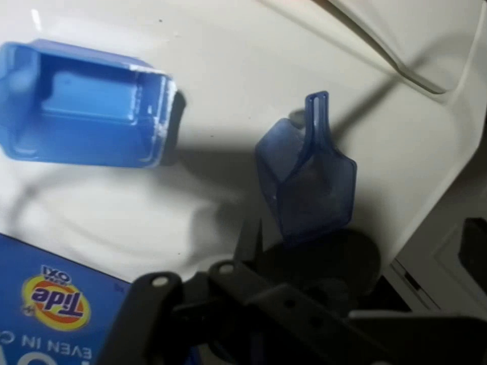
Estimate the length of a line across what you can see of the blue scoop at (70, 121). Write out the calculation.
Actual size ~ 6.7 cm
Opposite edges: (68, 163), (76, 46)
Size in the image = sqrt((76 - 68)**2 + (163 - 46)**2) = 117 px
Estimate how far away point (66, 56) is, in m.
0.202
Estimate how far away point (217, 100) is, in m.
0.280
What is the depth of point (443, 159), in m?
0.450
